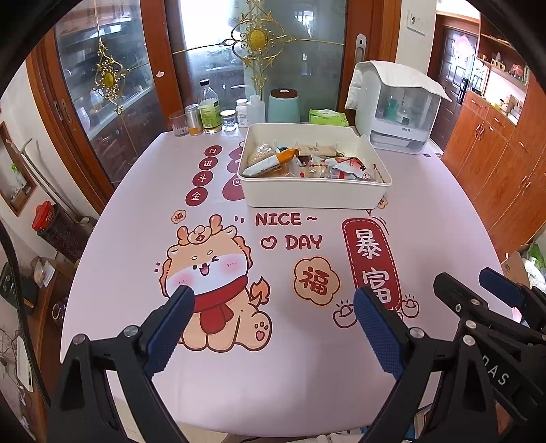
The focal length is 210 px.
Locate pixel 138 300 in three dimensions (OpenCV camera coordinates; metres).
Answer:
(-0.245, 0.128, 0.316)

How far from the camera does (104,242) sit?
393 mm

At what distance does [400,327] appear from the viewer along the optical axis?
7.0 cm

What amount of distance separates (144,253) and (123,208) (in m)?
0.19

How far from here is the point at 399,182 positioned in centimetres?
49.3

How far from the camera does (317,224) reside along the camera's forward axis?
1.346 ft

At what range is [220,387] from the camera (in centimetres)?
23.7

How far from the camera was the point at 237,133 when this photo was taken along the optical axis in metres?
0.64

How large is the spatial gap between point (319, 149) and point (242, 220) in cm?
29.3

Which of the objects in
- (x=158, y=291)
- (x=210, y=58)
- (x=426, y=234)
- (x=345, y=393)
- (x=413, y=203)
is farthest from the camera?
(x=210, y=58)

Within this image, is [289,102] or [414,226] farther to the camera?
[289,102]

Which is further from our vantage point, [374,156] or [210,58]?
[210,58]

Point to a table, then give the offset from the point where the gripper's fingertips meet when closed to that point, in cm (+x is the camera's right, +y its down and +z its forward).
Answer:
(137, 204), offset (-34.8, -10.3, 33.1)

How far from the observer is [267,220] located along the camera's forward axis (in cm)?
41.9

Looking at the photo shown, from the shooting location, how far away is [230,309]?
12.34 inches

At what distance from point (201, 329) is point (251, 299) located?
0.10 m

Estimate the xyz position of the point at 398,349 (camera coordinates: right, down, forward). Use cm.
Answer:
(4.9, 4.5, 6.0)

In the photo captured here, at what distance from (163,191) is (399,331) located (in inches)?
21.72

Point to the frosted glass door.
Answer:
(273,68)
